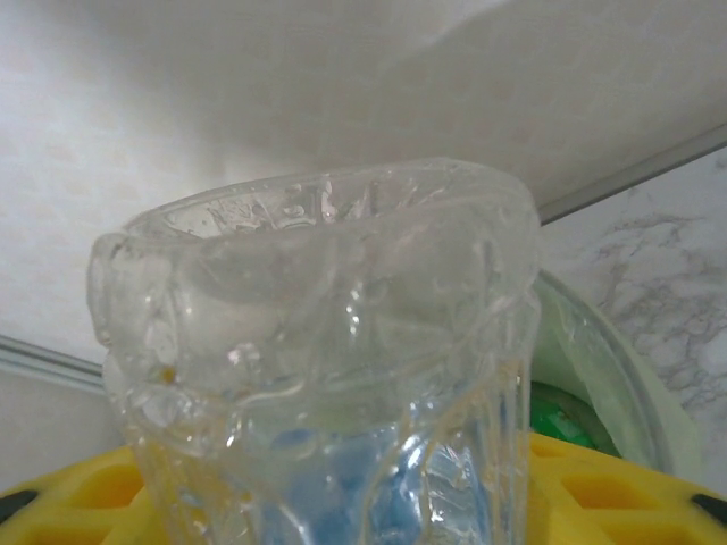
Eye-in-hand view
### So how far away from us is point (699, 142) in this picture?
52 centimeters.

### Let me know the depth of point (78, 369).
80 centimeters.

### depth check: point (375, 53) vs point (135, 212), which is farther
Point (135, 212).

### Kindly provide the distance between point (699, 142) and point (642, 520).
61 centimeters.

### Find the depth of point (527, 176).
55 centimeters.

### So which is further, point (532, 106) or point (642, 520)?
Point (532, 106).

